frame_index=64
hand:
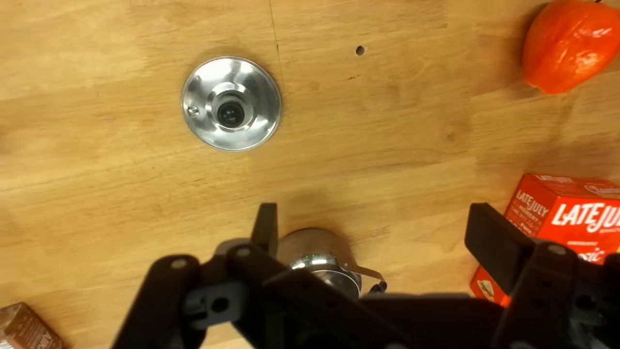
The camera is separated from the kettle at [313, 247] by 40.4 cm.
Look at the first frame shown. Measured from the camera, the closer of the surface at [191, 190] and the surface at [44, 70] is the surface at [44, 70].
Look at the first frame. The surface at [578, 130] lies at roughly 43.4 cm from the camera.
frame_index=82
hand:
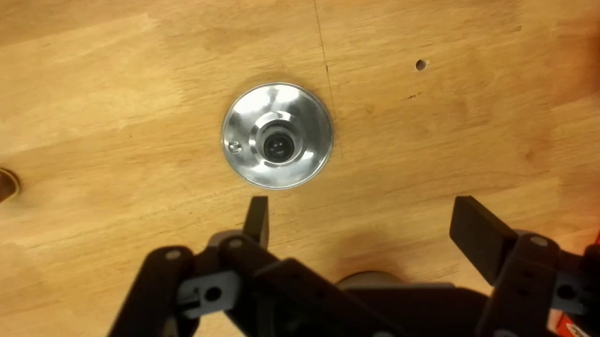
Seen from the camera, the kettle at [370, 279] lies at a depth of 35.4 cm.
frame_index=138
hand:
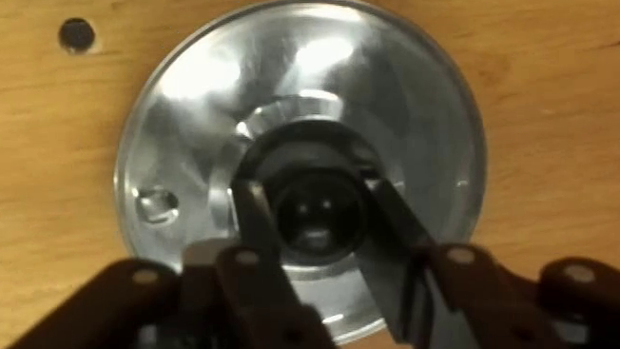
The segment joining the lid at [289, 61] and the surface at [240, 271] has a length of 6.8 cm.
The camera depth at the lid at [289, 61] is 17.3 cm.
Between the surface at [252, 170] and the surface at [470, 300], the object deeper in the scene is the surface at [252, 170].
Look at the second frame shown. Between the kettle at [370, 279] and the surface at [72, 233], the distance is 28.6 cm.
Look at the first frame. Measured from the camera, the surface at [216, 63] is 32.4 cm away.
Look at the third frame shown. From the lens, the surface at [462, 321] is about 11.4 cm away.
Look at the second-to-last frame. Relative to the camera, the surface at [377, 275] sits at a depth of 36.1 cm.
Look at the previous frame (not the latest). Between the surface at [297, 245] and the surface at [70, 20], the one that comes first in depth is the surface at [70, 20].
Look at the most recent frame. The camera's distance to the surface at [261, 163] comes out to 17.0 cm.
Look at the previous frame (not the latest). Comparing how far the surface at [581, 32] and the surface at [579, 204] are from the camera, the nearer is the surface at [581, 32].
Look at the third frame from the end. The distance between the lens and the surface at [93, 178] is 36.7 cm.
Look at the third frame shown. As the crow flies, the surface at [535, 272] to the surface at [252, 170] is 10.4 cm.
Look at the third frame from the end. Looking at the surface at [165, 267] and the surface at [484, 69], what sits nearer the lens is the surface at [165, 267].
